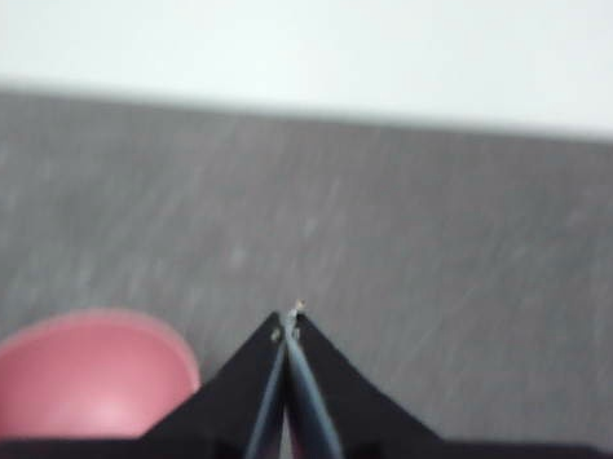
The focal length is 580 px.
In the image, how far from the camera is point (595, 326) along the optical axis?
1.663 ft

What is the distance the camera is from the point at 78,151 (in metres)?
0.73

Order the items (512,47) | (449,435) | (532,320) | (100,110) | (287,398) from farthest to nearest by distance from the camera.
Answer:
(100,110), (512,47), (532,320), (449,435), (287,398)

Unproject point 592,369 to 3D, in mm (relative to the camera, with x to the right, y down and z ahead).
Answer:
(224, 109, 469)

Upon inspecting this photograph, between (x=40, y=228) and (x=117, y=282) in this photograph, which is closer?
(x=117, y=282)

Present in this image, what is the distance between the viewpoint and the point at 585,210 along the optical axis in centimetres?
65.4

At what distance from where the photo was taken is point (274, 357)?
10.5 cm

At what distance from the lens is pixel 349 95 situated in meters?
0.81

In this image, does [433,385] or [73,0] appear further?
[73,0]

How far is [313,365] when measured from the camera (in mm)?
103

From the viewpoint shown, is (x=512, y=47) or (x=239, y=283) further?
(x=512, y=47)

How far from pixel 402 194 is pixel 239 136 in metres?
0.24

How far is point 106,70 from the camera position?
33.23 inches

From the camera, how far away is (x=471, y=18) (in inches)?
28.83

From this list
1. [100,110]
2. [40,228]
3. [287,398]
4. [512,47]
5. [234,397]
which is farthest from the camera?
[100,110]

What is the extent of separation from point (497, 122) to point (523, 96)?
1.84 inches

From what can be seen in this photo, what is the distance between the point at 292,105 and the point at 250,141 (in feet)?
0.36

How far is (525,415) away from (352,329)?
0.14m

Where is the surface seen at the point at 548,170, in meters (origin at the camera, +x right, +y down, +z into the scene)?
(0.297, -0.073, 0.726)

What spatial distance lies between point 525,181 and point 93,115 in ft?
1.90

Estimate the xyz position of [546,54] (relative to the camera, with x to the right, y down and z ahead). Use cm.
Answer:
(30.3, -22.1, 74.6)

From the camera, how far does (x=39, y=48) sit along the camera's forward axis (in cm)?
83.9

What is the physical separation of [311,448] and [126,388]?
0.34 m
